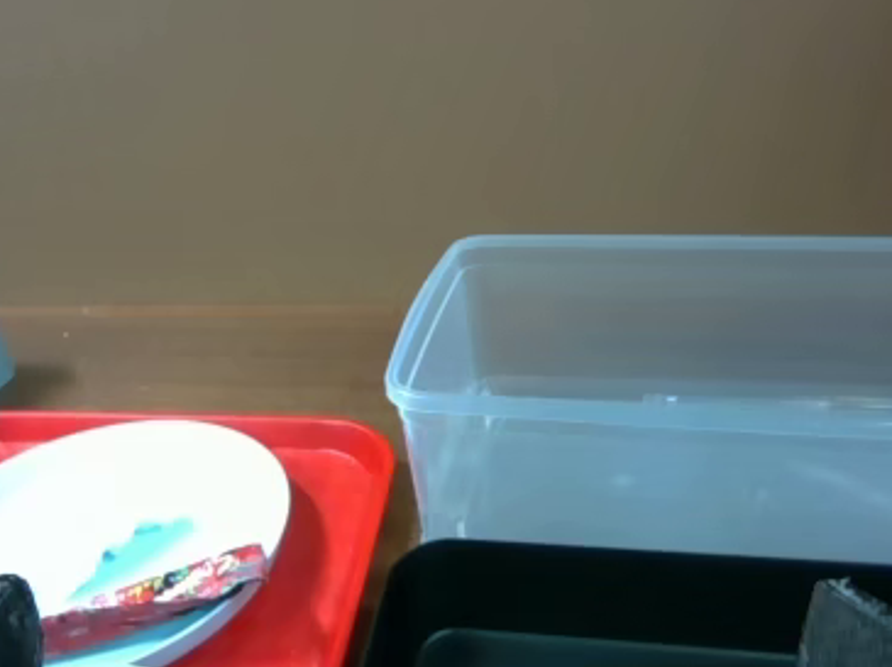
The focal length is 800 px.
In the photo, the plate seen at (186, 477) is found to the left of the gripper.
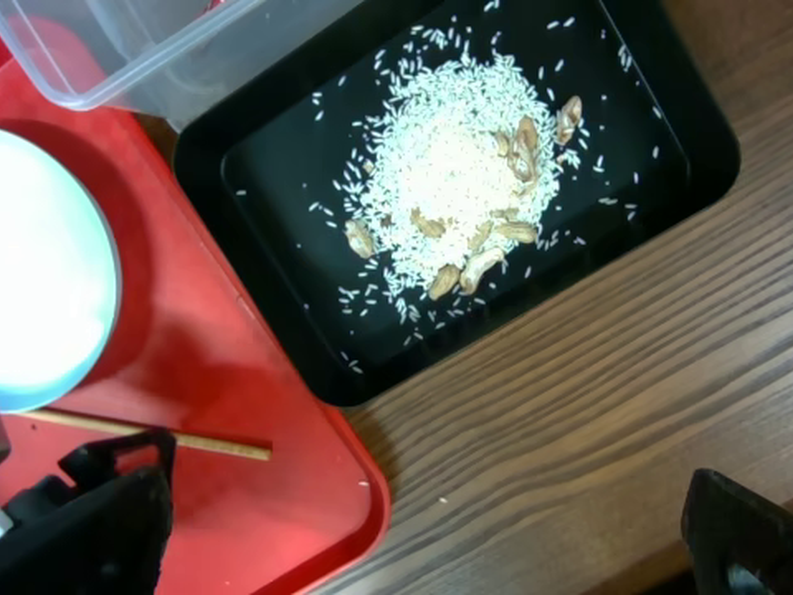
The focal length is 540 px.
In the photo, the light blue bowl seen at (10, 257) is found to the left of the gripper.
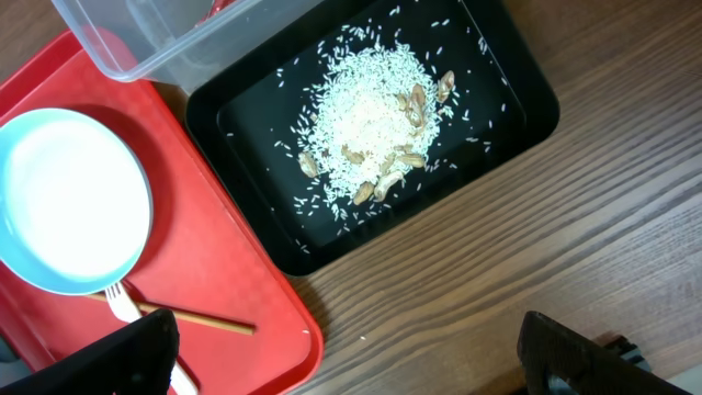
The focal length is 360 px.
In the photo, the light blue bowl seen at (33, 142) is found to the left of the gripper.
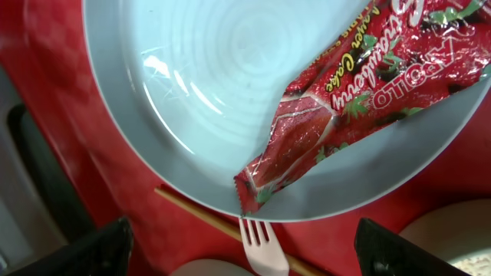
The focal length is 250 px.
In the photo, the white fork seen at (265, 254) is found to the right of the gripper.
